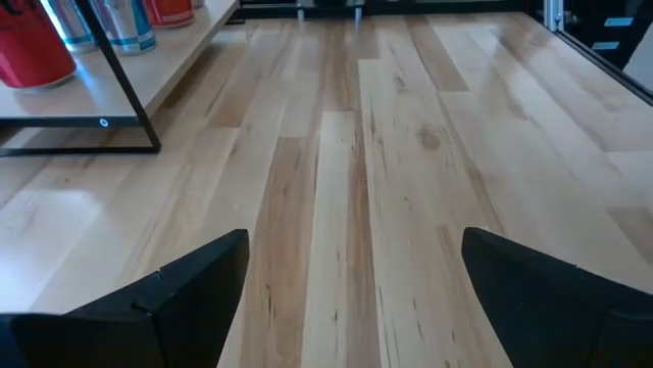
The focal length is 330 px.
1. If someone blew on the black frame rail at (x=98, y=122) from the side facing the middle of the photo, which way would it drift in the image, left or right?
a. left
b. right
a
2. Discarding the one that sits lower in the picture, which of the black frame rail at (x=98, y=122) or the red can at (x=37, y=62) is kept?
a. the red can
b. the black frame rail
a
